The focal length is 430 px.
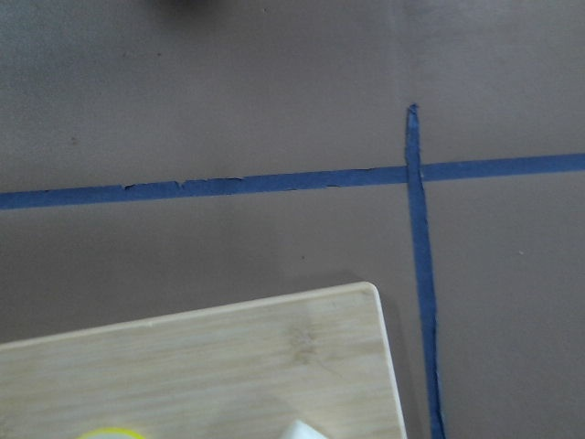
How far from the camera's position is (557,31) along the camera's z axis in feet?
0.813

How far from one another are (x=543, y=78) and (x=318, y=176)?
0.142 metres

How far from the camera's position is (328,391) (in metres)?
0.216

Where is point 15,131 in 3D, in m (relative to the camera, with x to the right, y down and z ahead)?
(-0.164, -0.054, 0.251)

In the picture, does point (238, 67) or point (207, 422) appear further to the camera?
point (238, 67)

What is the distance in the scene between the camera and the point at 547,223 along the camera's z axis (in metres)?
0.237

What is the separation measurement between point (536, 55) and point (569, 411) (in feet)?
0.655

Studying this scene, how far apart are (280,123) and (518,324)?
0.174 m

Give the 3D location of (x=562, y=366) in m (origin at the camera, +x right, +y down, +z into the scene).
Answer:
(0.146, 0.078, 0.229)

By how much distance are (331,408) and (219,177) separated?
0.138 m

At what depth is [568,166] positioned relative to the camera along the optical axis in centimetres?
24.0

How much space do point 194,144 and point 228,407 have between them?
14.5cm

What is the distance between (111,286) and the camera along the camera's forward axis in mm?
240

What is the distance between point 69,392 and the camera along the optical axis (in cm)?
22.0

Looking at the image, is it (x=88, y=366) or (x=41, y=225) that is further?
(x=41, y=225)

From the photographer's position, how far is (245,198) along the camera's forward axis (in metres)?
0.243

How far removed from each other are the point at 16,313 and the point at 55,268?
33 millimetres

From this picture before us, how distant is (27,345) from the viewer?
22.4 centimetres

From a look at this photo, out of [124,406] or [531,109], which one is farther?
[531,109]

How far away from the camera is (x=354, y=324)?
0.219m

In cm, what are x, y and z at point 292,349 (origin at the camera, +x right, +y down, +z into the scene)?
(0.0, 6.6, 21.8)
